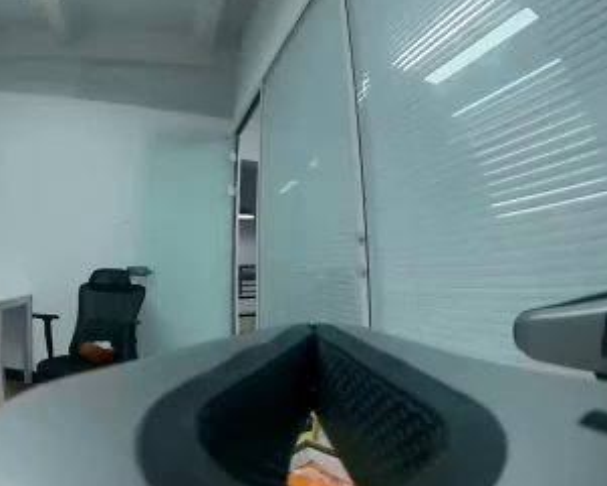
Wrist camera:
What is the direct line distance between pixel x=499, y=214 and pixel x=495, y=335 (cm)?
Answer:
22.1 cm.
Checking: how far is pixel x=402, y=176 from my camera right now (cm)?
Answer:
71.5 cm.
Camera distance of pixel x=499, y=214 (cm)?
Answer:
49.3 cm.
